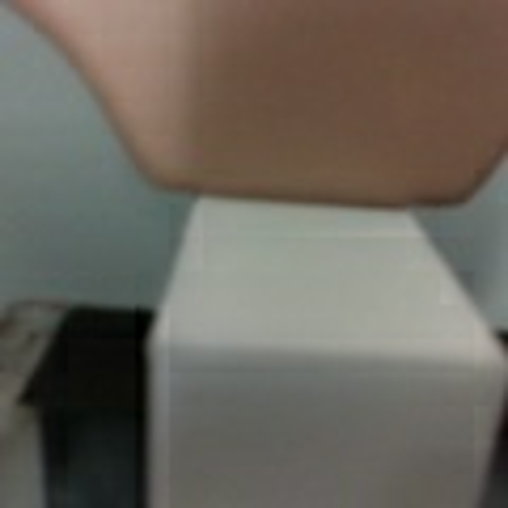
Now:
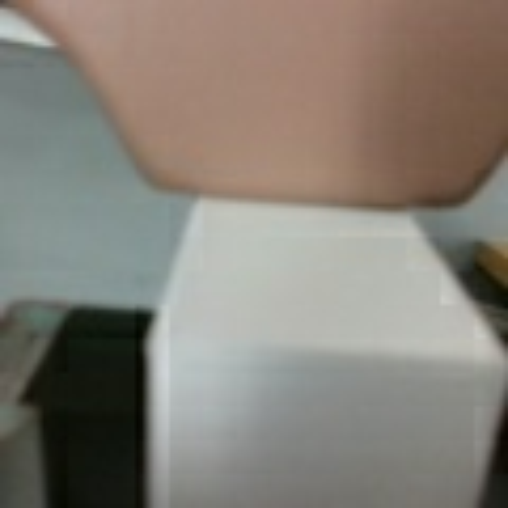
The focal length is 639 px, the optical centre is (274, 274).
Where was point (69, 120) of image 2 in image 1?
out of view
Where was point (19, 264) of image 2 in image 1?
out of view
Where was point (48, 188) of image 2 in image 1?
out of view
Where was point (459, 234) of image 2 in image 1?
out of view
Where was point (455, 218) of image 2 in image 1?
out of view
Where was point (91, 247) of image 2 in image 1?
out of view
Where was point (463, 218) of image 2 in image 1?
out of view
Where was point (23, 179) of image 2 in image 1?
out of view
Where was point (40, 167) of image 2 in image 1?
out of view
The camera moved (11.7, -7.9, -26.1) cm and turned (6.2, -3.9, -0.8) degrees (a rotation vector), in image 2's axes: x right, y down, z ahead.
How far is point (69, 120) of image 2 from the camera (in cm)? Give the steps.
Same point in image 1: out of view, so can't triangulate
Estimated depth ~ 34.1 cm
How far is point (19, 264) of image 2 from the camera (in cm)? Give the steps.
Same point in image 1: out of view, so can't triangulate
Estimated depth ~ 36.3 cm
